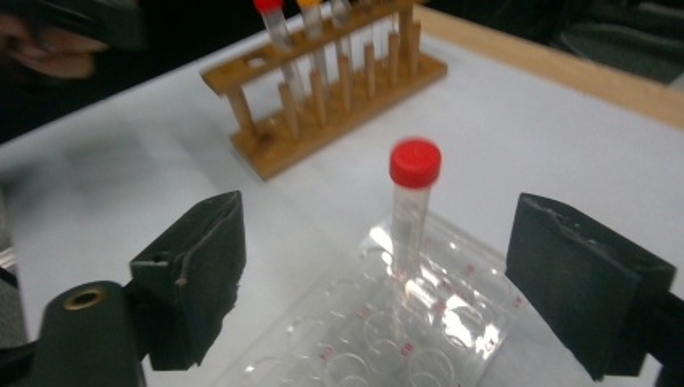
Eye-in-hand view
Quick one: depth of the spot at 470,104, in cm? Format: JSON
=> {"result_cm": 36.0}
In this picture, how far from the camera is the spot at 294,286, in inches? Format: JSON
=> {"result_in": 9.7}
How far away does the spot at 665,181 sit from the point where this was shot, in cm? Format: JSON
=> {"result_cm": 27.3}
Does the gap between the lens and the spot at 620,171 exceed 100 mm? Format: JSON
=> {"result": true}
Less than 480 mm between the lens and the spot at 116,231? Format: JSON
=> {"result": true}
